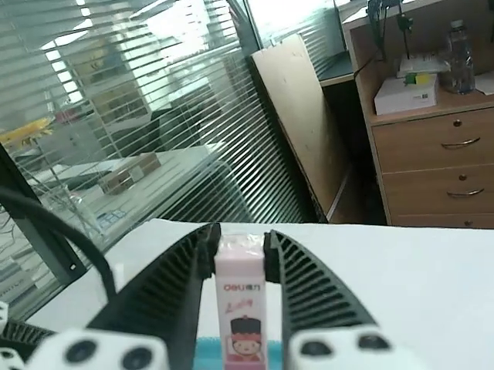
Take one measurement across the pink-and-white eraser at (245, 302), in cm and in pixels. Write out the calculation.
True span ≈ 1.8 cm
Opposite edges: (218, 304), (266, 301)
Span in pixels = √((266 - 218)² + (304 - 301)²) = 48 px
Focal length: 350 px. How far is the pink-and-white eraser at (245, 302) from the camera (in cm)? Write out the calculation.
Depth = focal length × true span / span in pixels = 350 × 1.8 / 48 = 13.1 cm
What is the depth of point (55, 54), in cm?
76.0
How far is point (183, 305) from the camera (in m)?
0.091
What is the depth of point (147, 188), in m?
0.921
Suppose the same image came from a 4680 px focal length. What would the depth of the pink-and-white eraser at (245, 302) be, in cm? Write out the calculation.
Depth = focal length × true span / span in pixels = 4680 × 1.8 / 48 = 175.5 cm
